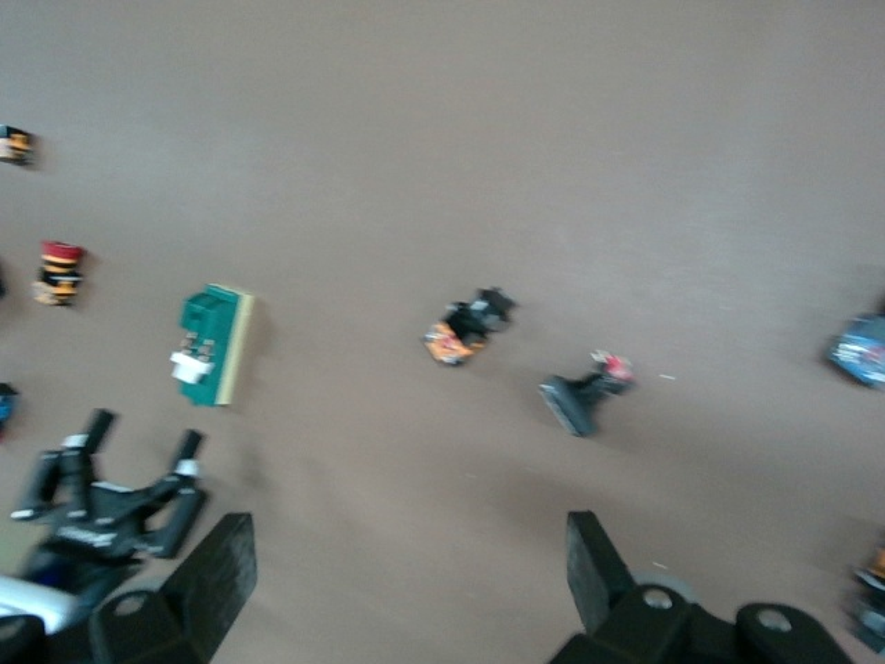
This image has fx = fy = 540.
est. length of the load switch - 0.124 m.
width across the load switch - 0.057 m.
